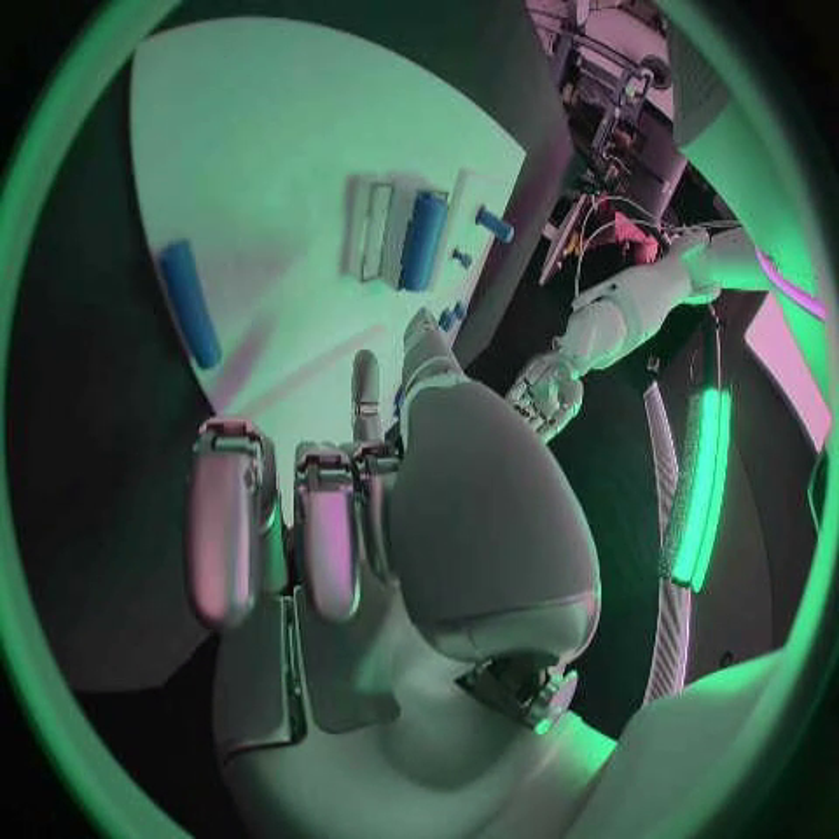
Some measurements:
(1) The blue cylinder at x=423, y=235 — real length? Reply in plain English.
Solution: Estimated 2.3 inches.
